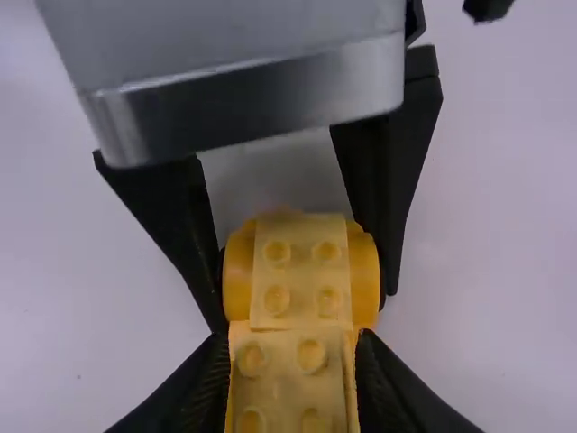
- what depth is the surface at x=297, y=165 at
In centimeters, please.
- About 18.5cm
- Say whether the surface at x=378, y=367 is located less than 3cm from the camera that shot this. Answer yes or no.
- No
- Looking at this photo, what's the depth of the surface at x=279, y=321, in centimeters?
- About 11.1cm
- closer one? the surface at x=36, y=381 / the surface at x=531, y=89
- The surface at x=36, y=381
